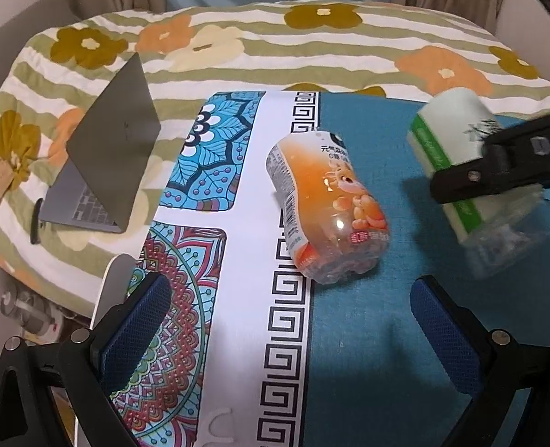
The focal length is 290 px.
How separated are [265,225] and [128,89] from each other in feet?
1.423

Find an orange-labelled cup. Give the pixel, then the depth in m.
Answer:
(327, 207), 0.147 m

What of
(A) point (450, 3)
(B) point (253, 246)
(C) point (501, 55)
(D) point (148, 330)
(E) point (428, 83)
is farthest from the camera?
(A) point (450, 3)

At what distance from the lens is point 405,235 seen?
19.5cm

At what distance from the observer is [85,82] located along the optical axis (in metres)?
0.672

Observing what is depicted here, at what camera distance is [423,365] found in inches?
5.86

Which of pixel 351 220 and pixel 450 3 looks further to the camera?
pixel 450 3

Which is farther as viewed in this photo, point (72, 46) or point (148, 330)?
point (72, 46)

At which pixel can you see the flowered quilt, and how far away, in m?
(295, 41), 0.696 m

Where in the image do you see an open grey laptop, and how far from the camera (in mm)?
(110, 156), 408 mm

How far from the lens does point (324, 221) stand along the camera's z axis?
14.5 centimetres

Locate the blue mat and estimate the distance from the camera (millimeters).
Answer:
[364, 327], 168 millimeters

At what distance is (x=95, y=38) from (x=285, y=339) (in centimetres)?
117.7

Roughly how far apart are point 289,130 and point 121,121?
0.351 meters

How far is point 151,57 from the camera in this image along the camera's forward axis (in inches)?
30.34

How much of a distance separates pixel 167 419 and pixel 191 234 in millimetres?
141

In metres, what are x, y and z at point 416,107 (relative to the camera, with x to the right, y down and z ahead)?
(0.156, -0.127, 0.268)

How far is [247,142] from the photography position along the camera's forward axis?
0.847 feet

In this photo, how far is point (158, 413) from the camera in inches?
5.85

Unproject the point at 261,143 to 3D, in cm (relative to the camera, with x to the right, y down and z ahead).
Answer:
(-1.3, -7.3, 25.6)

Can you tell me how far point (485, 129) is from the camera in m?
0.119
